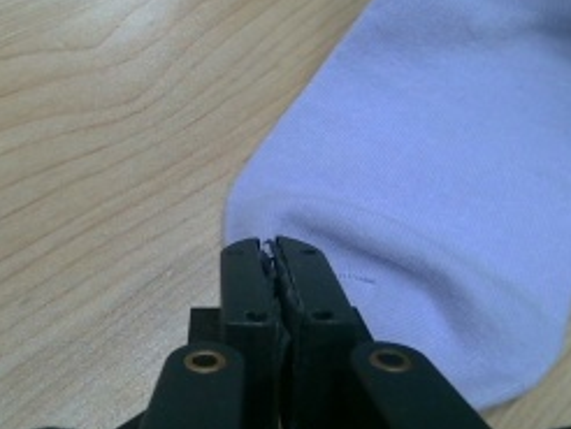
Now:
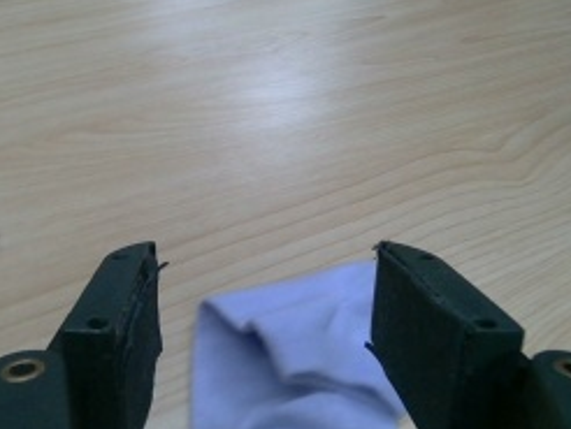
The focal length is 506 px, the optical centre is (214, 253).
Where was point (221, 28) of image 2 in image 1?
out of view
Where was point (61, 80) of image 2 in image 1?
out of view
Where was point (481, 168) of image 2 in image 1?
[52, 90]
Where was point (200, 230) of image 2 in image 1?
out of view
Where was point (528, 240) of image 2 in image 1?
[103, 252]
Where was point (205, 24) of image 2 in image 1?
out of view
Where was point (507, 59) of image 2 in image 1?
out of view
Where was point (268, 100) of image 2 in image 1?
out of view
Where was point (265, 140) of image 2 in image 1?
out of view
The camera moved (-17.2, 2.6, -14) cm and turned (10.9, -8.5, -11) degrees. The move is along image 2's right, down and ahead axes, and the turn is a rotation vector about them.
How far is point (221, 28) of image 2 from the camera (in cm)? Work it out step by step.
Same point in image 1: out of view, so can't triangulate
Depth by eye ≈ 37.6 cm
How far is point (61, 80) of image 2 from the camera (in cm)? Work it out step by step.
Same point in image 1: out of view, so can't triangulate
Depth by eye ≈ 32.9 cm
